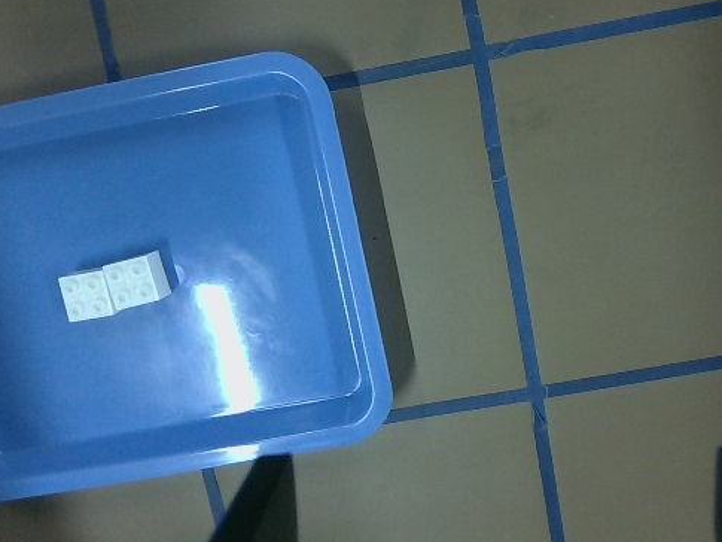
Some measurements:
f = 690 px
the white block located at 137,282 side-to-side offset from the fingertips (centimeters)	left by 22.4
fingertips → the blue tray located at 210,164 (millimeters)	371
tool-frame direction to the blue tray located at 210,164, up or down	up
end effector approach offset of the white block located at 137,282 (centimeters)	30.7
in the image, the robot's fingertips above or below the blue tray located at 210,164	below
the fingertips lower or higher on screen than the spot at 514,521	higher
